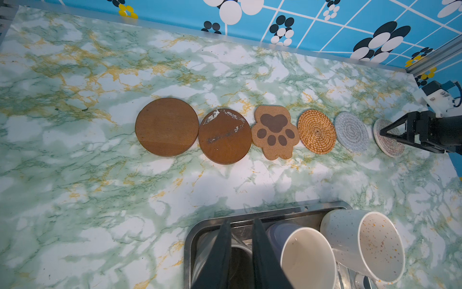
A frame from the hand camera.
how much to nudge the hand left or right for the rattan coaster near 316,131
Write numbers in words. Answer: right by nineteen centimetres
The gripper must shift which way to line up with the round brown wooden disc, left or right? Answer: left
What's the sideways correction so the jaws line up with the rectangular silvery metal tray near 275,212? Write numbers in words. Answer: right by seven centimetres
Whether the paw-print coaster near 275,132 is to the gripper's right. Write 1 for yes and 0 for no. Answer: 1
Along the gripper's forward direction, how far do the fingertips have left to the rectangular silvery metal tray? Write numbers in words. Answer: fifteen centimetres
